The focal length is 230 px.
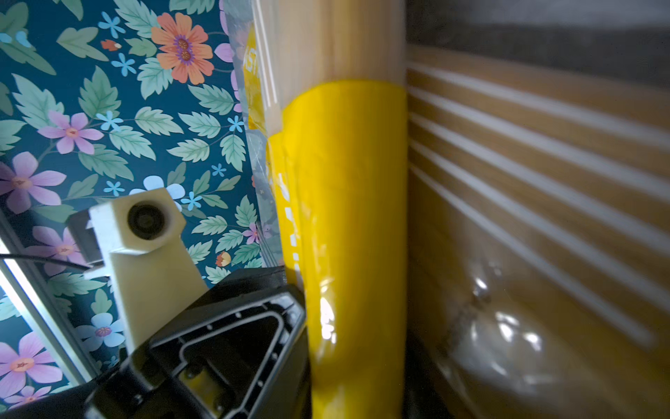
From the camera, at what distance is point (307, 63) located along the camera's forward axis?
0.184 feet

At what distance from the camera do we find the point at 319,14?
0.174ft

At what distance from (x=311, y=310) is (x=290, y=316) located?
0.164 feet

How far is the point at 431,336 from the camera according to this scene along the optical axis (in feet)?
0.222

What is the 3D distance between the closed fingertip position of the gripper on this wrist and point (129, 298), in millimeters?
118

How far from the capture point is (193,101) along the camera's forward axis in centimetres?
46.1

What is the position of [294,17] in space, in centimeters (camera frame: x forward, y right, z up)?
(5.7, -1.4, 4.2)

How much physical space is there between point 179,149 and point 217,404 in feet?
1.647

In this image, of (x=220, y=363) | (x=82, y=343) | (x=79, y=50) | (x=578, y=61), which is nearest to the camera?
(x=578, y=61)

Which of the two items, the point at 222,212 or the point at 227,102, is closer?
the point at 227,102

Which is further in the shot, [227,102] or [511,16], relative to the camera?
[227,102]

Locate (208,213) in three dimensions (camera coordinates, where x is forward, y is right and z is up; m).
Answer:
(0.541, -0.329, -0.025)

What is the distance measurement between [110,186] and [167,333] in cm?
49.9

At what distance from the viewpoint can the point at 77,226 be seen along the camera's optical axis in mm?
125

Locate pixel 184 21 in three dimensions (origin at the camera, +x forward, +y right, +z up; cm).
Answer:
(41.7, -29.8, 30.2)

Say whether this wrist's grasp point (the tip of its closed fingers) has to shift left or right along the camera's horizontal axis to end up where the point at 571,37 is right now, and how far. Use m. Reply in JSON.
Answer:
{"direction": "right", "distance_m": 0.048}

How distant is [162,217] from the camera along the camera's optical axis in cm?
14.7

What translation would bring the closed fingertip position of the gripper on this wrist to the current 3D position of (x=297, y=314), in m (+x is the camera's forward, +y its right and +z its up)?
(0.009, -0.022, 0.004)

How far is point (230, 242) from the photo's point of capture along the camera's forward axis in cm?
58.8

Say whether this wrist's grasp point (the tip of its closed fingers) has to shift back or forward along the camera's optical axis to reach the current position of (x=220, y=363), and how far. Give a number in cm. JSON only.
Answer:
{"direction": "forward", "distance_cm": 2.1}

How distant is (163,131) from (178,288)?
1.450 feet

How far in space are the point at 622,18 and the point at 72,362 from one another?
80.8 cm

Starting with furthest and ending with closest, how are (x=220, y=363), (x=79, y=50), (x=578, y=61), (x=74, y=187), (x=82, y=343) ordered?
(x=82, y=343) → (x=74, y=187) → (x=79, y=50) → (x=220, y=363) → (x=578, y=61)

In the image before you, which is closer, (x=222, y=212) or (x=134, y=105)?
(x=134, y=105)

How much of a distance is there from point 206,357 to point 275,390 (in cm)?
3.7

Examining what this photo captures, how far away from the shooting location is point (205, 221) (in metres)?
0.544

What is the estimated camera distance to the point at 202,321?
0.108 m
